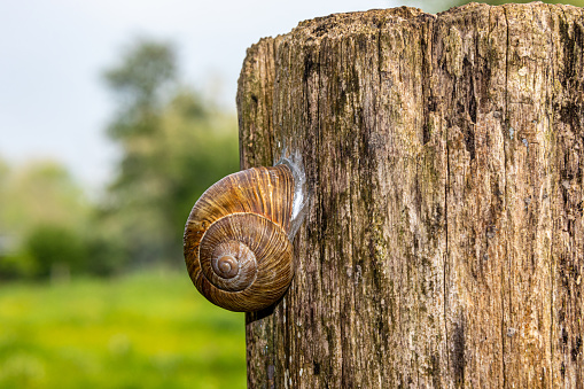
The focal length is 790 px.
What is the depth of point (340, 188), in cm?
21.7
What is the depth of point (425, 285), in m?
0.21
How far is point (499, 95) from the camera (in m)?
0.21
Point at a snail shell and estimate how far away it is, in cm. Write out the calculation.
Pixel: (242, 239)
Edge pixels: (227, 309), (258, 168)
Size in the image = √((258 - 227)² + (309 - 168)²) = 144 px
Physical size ≈ 4.0 cm
Depth = focal length · physical size / size in the image = 790 · 4.0 / 144 = 21.9 cm
